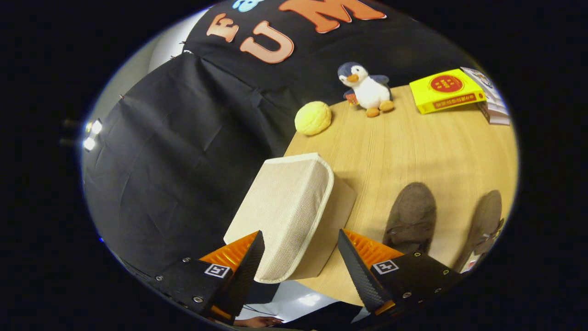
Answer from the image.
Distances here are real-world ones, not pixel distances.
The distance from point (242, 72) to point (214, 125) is 46.4 centimetres.
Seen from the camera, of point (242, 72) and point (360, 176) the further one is point (242, 72).
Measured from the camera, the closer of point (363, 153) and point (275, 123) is point (363, 153).
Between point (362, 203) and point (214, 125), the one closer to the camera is point (362, 203).
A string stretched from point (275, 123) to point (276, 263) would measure 103.6 centimetres.
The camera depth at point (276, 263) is 16.9 centimetres.
